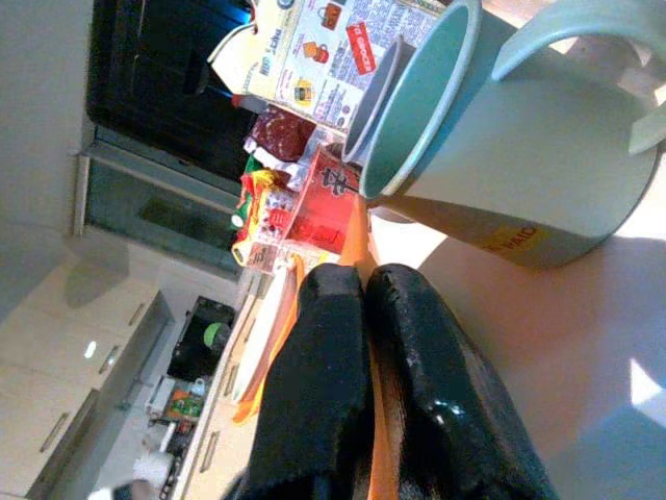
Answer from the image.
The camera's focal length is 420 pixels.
Prompt: Tell me how far into the scene the spot at [297, 149] sits, measured from the camera. Give it in millimeters.
Response: 524 mm

Prompt: If you measured from the camera, would the spot at [406, 302] or the spot at [596, 48] be closer?
Response: The spot at [406, 302]

Prompt: Tell me how far into the scene the spot at [445, 56] sits, measured from the camera. Give it in millimeters.
Response: 174 mm

